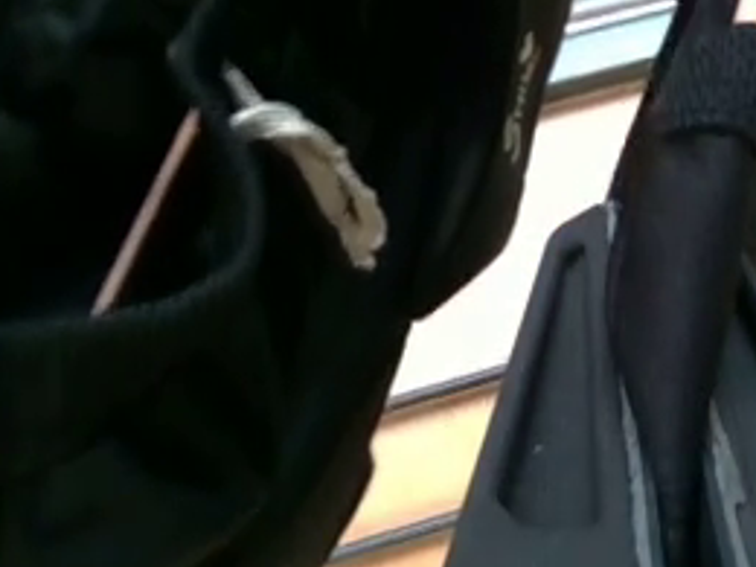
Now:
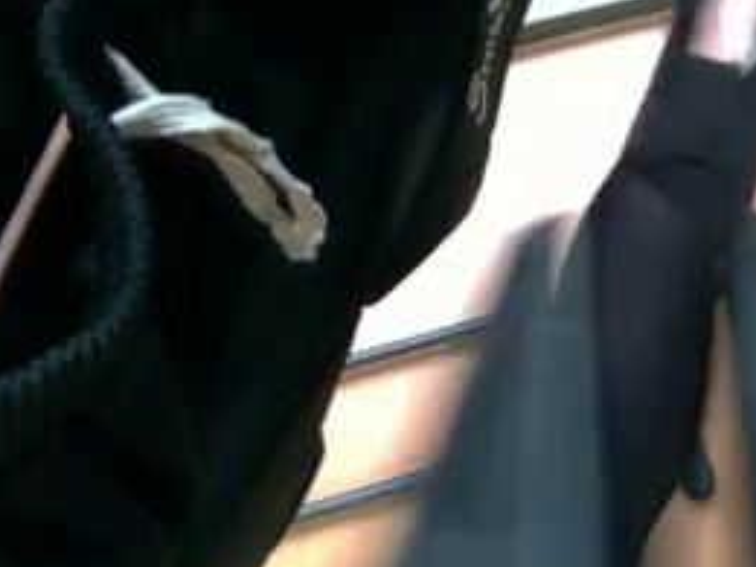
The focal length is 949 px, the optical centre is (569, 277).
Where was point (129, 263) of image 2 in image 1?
[247, 227]
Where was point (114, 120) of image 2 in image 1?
[231, 122]
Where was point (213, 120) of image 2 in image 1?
[303, 127]
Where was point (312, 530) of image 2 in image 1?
out of view
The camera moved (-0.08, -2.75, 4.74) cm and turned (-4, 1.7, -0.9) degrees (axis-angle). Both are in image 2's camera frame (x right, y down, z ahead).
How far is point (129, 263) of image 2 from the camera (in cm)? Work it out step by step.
Same point in image 1: (247, 227)
Lens distortion: small
Corrected for the turn = (247, 227) rotated by (4, -1.7, 0.9) degrees = (214, 154)
Parallax in y = 154 - 263 = -109 px
Pixels from centre = 154 - 277 = -123 px
Depth = (focal length * move down - pixels from centre * move ahead) / parallax = (949 * (-2.75) - (-123) * 4.74) / (-109) = (-2609.75 - (-583.02)) / (-109) = -2026.73 / (-109) = 18.6 cm
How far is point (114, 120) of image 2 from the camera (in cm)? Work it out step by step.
Same point in image 1: (231, 122)
Lens distortion: small
Corrected for the turn = (231, 122) rotated by (4, -1.7, 0.9) degrees = (197, 45)
Parallax in x = 197 - 114 = 83 px
Pixels from centre = 197 - 569 = -372 px
Depth = (focal length * move right - pixels from centre * move ahead) / parallax = (949 * (-0.08) - (-372) * 4.74) / 83 = (-75.92 - (-1763.28)) / 83 = 1687.36 / 83 = 20.3 cm
